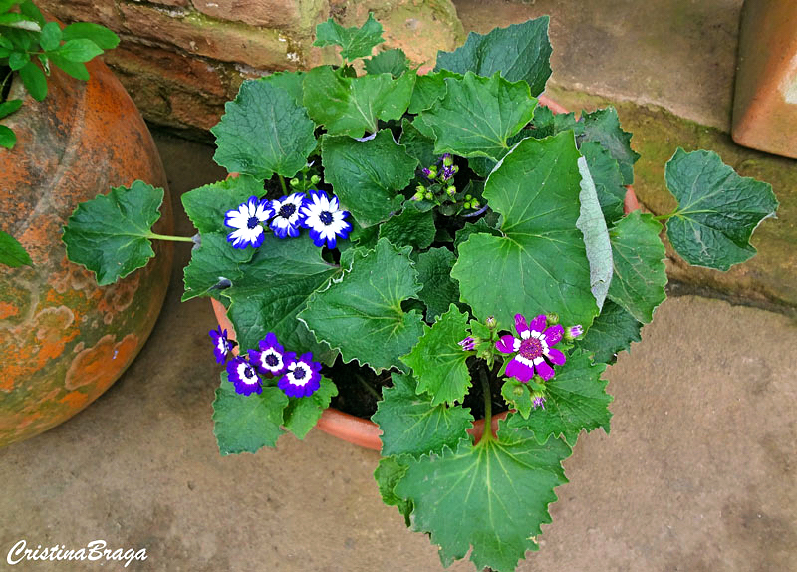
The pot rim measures 290 millimetres across.
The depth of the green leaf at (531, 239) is 687 millimetres.
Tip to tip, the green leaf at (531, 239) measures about 118 millimetres.
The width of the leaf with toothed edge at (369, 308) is 81 millimetres.
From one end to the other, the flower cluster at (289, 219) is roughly 86 millimetres.
